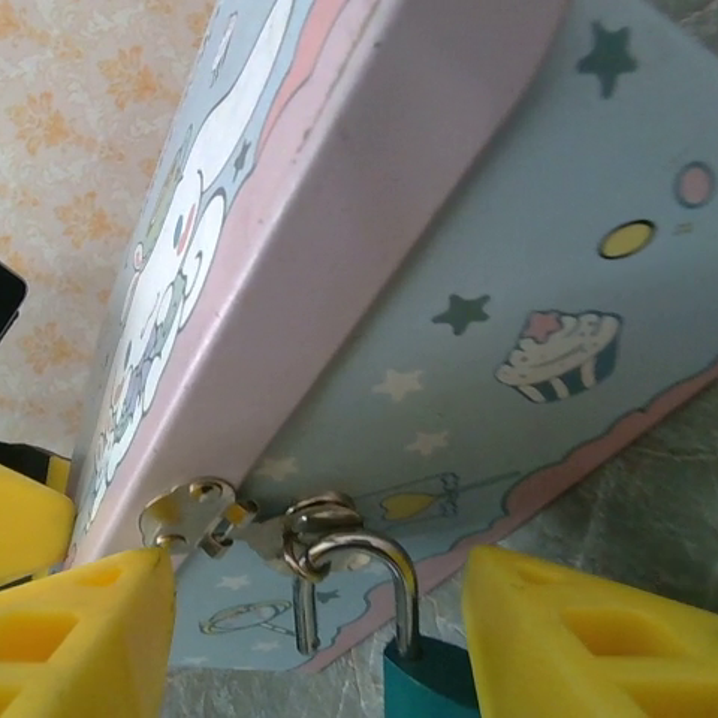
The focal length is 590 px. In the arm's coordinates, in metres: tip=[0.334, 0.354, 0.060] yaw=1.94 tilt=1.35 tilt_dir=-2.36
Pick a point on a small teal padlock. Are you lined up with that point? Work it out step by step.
Small teal padlock: pixel (428, 679)
Spot straight below the gripper: (325, 575)
Error right in the picture ≈ -0.001 m
Error up in the picture ≈ -0.014 m
Picture right, in the arm's axes = (cos(yaw), sin(yaw)) = (cos(1.94), sin(1.94)) = (-0.361, 0.933)
Picture up, in the arm's axes = (-sin(yaw), cos(yaw)) = (-0.933, -0.361)
Move = error right · picture right + error up · picture up = -0.001 · (-0.361, 0.933) + (-0.014) · (-0.933, -0.361) = (0.013, 0.004) m
Target = tip + move = (0.334, 0.354) + (0.013, 0.004) = (0.347, 0.358) m
Length of the move = √(0.013² + 0.004²) = 0.014 m
Lined up (within 0.02 m)? 0.014 < 0.02, so yes
